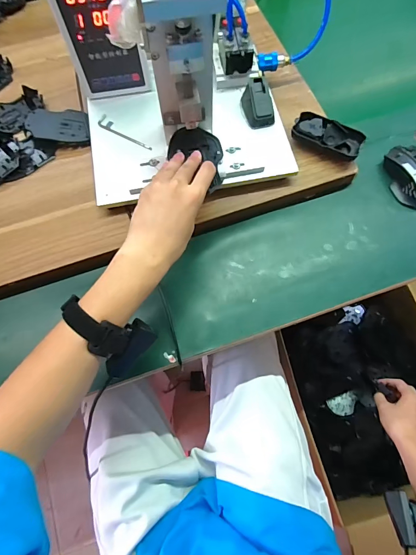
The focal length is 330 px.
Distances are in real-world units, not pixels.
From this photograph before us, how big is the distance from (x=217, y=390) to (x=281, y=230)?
30.2 centimetres

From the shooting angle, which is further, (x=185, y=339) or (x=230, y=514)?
(x=230, y=514)

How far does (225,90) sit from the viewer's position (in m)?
0.553

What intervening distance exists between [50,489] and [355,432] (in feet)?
3.161

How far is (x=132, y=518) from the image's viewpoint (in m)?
0.484

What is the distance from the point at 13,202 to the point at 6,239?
0.211 feet

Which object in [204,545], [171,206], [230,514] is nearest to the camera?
[171,206]

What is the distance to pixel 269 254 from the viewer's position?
19.70 inches

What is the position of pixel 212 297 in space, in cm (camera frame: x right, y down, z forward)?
(0.6, 3.0, 48.1)

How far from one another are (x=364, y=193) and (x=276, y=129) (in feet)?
0.583

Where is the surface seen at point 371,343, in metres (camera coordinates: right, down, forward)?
(0.414, 0.167, 0.817)

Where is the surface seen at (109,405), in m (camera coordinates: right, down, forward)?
(-0.174, 0.227, 0.572)

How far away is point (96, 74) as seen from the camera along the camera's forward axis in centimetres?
51.1

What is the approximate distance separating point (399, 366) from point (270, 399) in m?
0.433

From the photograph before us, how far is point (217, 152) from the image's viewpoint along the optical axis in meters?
0.450

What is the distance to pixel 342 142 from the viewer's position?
52.3 centimetres

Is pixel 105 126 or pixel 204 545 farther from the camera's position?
pixel 105 126

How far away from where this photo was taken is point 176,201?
37.0cm

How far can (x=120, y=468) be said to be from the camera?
20.12 inches

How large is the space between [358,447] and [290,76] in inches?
33.74

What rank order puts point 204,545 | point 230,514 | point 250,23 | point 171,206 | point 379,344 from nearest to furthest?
point 171,206, point 204,545, point 230,514, point 250,23, point 379,344

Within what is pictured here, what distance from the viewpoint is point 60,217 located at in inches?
19.67
